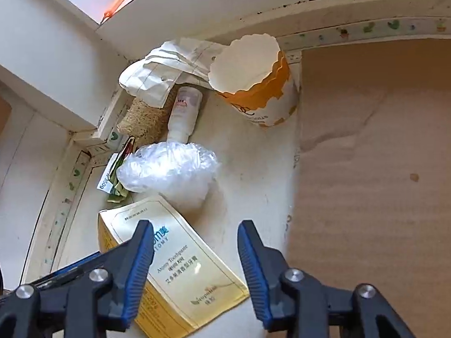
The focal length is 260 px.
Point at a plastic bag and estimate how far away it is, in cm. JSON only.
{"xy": [181, 171], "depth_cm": 16.3}
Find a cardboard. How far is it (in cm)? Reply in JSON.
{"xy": [410, 201], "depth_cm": 9.5}
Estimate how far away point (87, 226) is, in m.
0.285
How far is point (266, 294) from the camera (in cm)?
7.4
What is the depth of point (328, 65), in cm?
16.1
